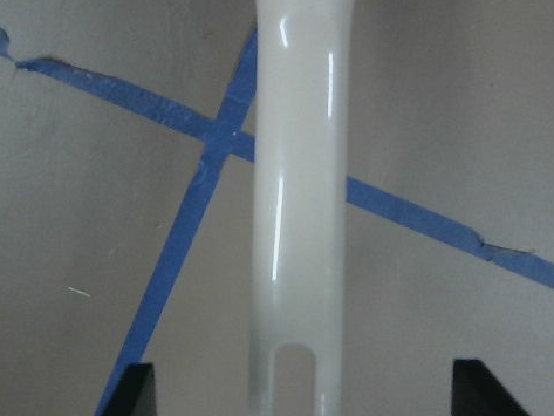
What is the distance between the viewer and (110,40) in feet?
0.617

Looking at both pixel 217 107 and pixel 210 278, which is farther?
pixel 210 278

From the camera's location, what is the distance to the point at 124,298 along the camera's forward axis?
0.232 meters

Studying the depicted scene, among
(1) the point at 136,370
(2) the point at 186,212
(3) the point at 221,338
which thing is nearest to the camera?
(1) the point at 136,370

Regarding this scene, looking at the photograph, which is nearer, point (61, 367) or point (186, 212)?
point (186, 212)

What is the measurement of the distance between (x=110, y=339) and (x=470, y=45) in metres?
0.188

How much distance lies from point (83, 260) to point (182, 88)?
0.282 feet

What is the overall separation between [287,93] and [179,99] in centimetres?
7.1

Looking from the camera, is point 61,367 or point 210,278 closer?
point 210,278

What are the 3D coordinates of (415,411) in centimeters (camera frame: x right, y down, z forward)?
(6.1, 9.1, 24.7)

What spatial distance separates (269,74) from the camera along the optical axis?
0.138 m

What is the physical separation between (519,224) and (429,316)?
5.2 cm

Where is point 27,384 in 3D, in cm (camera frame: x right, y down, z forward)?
(-11.6, 8.2, 25.4)

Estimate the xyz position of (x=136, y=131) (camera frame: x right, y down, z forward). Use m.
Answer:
(-0.053, -0.029, 0.201)

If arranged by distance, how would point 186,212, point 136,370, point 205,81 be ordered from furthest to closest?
point 186,212, point 205,81, point 136,370

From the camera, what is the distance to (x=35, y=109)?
0.200 meters

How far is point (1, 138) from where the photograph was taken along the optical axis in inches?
8.08

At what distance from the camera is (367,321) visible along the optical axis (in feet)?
0.753

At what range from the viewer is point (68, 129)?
0.202m

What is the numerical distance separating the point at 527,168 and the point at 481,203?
0.067 ft

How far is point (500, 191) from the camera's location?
20.3 centimetres

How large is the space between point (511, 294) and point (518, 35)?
10.1 centimetres

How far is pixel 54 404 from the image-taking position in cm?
25.8
